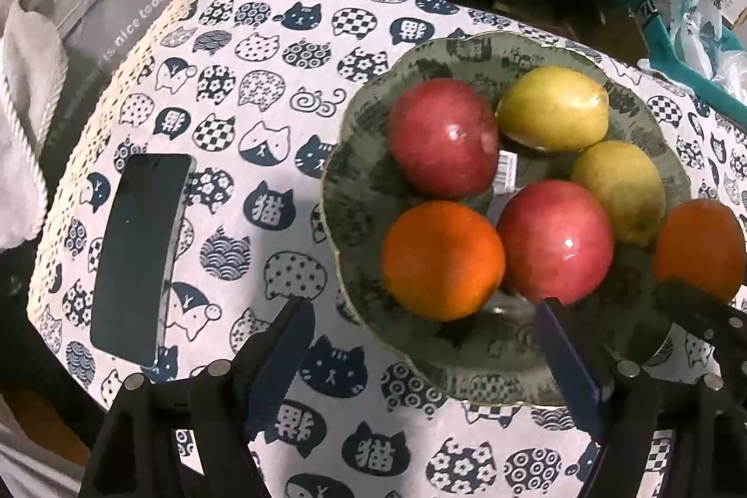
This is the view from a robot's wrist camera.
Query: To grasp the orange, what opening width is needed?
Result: Looks like 6 cm.
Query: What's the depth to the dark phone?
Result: Looks like 17 cm.
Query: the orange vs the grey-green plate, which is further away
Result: Farther: the grey-green plate
